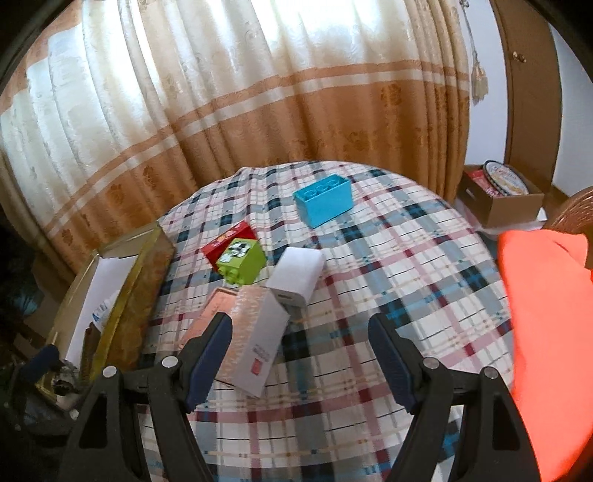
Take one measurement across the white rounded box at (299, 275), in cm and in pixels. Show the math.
True size ~ 4.1 cm
Edges: (276, 265), (316, 284)
Apparent size = sqrt((316 - 276)**2 + (284 - 265)**2) = 44 px
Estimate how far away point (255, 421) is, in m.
0.130
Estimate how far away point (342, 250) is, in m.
0.230
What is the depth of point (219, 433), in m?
0.124
